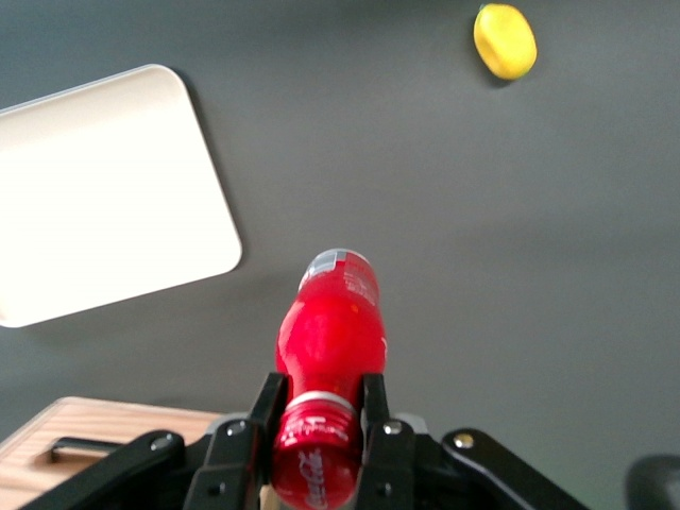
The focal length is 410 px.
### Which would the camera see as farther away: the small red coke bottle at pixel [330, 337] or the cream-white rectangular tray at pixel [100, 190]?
cream-white rectangular tray

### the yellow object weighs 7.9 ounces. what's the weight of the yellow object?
7.9 ounces

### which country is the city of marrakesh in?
marrakesh is in morocco.

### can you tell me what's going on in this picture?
a black gripper is holding a red bottle over a grey surface, with a white tray, a wooden board or tray and a small yellow object around it.

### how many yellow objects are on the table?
just one

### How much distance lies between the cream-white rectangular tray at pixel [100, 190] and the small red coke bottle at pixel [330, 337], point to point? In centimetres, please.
48.7

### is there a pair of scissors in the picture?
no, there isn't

